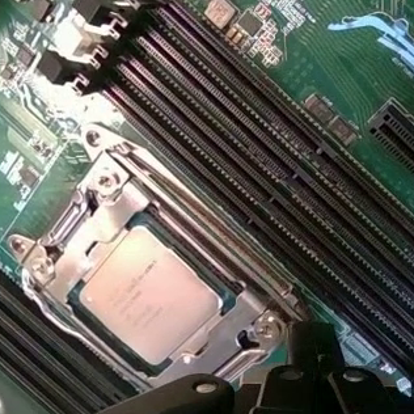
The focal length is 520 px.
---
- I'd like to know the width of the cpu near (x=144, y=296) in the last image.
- about 4.1 centimeters
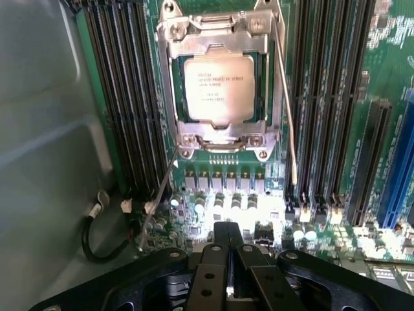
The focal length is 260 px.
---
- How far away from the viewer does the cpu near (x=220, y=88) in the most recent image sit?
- about 15.9 centimeters
